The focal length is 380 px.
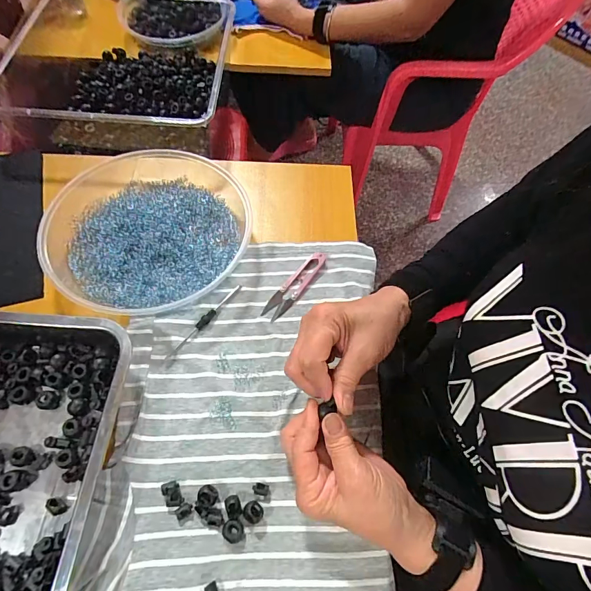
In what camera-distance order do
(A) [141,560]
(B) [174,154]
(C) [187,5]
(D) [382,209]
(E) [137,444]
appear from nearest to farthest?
(A) [141,560]
(E) [137,444]
(B) [174,154]
(C) [187,5]
(D) [382,209]

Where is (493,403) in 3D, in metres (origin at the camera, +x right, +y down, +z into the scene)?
(0.150, 0.082, 0.290)

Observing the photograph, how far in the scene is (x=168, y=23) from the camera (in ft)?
2.32

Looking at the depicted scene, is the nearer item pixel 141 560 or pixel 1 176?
pixel 141 560

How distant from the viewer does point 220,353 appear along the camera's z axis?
1.324 feet

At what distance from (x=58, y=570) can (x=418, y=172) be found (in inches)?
53.65

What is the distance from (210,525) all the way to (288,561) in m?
0.07

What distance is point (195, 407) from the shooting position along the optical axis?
1.238 ft

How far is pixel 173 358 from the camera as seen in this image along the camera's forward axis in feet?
1.30

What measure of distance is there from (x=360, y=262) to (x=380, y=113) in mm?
545

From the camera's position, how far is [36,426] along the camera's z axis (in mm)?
357

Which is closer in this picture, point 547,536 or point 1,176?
point 547,536

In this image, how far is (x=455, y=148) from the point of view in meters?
1.01

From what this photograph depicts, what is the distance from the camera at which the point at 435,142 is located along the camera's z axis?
973 millimetres

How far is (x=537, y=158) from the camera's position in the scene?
4.522 feet

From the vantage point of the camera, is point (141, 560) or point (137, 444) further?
point (137, 444)

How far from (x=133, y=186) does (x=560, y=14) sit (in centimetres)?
81.5

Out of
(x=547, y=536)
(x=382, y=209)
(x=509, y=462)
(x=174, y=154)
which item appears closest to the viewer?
(x=547, y=536)

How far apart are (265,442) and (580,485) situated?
242 millimetres

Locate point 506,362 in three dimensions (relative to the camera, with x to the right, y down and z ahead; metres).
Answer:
(0.154, 0.049, 0.281)

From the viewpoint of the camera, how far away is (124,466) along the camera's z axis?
0.34 meters

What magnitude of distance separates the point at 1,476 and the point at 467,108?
3.542 feet

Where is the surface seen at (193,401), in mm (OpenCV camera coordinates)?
(-101, 105, 380)
